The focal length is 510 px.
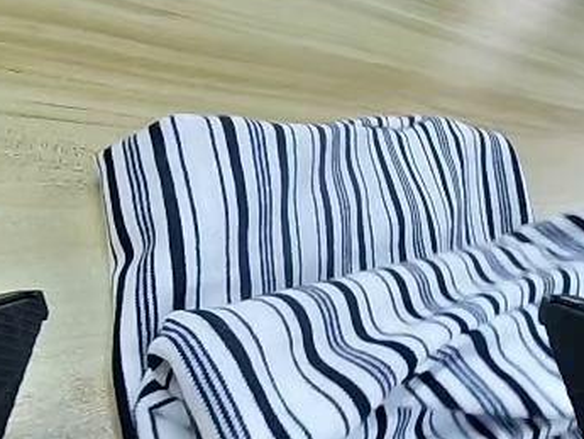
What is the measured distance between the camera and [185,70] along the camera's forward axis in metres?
0.22

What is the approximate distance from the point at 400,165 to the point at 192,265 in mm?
103

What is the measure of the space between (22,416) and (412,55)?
31.3 cm

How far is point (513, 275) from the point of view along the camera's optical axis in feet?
0.65

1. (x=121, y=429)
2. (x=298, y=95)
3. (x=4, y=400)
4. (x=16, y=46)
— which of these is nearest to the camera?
(x=4, y=400)

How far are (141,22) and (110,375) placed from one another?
0.16 metres

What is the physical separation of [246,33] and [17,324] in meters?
0.21

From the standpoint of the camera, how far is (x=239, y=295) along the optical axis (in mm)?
152

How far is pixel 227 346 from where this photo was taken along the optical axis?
0.13 meters

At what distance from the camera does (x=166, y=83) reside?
0.690 feet

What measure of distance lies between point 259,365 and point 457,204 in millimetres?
129

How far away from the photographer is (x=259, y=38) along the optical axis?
0.27 meters

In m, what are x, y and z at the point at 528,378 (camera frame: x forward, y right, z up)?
(0.163, 0.079, -0.053)

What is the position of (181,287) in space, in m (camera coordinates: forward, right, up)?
(0.145, -0.031, -0.019)

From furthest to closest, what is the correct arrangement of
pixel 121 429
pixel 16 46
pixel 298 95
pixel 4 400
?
pixel 298 95, pixel 16 46, pixel 121 429, pixel 4 400

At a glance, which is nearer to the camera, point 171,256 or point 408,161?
point 171,256

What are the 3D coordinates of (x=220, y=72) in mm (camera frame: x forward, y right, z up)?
(233, -31, 63)

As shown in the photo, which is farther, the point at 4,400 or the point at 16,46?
the point at 16,46

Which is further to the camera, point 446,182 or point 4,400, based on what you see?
point 446,182

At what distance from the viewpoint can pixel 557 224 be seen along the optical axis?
0.23m

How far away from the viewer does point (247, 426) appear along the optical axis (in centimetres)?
11.5

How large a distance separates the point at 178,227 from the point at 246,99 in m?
0.10

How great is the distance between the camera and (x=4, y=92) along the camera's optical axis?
169 mm
